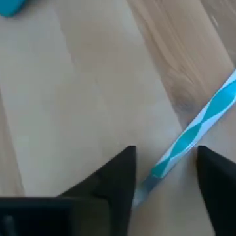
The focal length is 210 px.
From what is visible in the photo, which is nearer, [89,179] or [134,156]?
[89,179]

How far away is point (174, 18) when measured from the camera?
109mm

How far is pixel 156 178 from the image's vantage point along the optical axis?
0.317 feet

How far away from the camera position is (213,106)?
0.324ft

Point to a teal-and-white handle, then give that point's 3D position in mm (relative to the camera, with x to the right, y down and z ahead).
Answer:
[229, 86], at (56, -16, 100)

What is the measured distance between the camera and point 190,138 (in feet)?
0.32

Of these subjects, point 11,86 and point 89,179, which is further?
point 11,86

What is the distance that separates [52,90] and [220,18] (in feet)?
0.31

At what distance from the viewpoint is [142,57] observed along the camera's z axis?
107mm

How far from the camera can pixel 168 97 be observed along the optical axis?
0.10 meters

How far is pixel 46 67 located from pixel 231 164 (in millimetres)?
97

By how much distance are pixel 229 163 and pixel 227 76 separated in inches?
1.81

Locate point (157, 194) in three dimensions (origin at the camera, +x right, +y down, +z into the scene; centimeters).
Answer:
(1.8, 3.5, 9.5)

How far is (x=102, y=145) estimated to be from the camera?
0.334 feet

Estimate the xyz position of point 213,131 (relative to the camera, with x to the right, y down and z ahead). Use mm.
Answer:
(46, 6, 97)

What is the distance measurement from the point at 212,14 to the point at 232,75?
0.04 m

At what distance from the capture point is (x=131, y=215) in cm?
9.6

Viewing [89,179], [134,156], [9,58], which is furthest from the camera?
[9,58]
